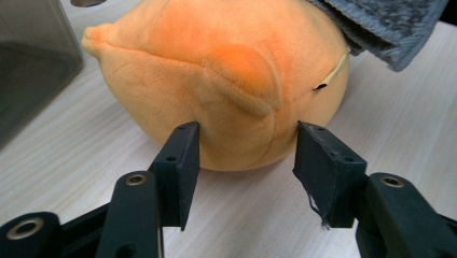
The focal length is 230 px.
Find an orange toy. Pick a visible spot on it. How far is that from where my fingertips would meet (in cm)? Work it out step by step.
Where the fingertips would meet: at (249, 142), depth ≈ 11.2 cm
Orange toy: at (216, 81), depth ≈ 10.5 cm
Forward = object depth - fingertip depth = 10.5 - 11.2 = -0.7 cm
Right of the fingertips ≈ -1.6 cm
Down from the fingertips ≈ -2.8 cm
Distance = √(forward² + right² + down²) = √((-0.7)² + (-1.6)² + (-2.8)²) = 3.3 cm
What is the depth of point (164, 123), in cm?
11.6
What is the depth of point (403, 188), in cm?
6.1
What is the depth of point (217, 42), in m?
0.108
